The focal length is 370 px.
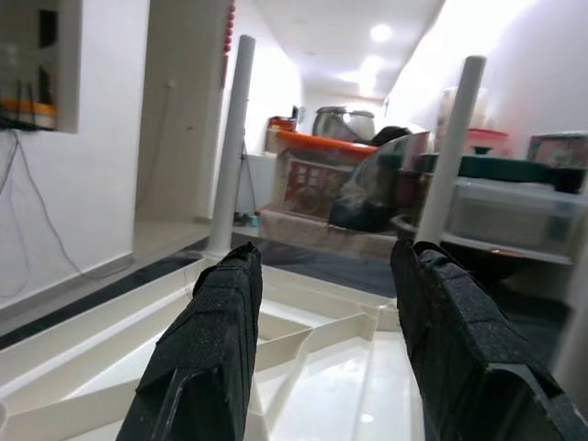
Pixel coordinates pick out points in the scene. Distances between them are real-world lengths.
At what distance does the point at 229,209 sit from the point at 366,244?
723 millimetres

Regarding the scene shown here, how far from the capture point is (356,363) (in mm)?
405

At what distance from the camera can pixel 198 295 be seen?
7.7 centimetres

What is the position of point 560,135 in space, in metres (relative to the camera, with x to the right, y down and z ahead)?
(0.668, -0.202, 0.931)

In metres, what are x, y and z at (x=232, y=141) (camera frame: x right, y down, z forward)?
(-0.090, -0.109, 0.547)

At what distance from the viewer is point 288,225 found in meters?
1.264

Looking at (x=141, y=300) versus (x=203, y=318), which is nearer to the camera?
(x=203, y=318)

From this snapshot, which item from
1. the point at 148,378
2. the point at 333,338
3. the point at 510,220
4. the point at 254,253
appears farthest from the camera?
the point at 510,220

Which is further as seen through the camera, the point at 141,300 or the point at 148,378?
the point at 141,300

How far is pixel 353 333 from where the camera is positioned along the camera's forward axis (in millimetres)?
459

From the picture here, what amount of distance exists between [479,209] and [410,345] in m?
0.872

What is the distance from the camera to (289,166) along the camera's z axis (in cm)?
128.3

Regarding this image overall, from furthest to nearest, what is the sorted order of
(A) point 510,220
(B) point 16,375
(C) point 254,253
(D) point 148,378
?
(A) point 510,220 → (B) point 16,375 → (C) point 254,253 → (D) point 148,378

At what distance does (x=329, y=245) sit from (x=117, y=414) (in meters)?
0.995

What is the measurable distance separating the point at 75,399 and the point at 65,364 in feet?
0.232

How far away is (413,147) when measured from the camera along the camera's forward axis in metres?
1.245

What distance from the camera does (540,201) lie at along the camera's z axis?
0.836 meters

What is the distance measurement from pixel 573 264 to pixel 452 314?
0.975 metres

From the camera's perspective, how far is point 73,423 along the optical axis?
263 millimetres

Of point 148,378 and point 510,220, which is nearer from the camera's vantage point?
point 148,378

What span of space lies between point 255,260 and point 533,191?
0.929m

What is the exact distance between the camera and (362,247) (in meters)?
1.223

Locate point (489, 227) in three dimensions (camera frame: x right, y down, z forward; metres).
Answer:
(0.453, 0.026, 0.864)
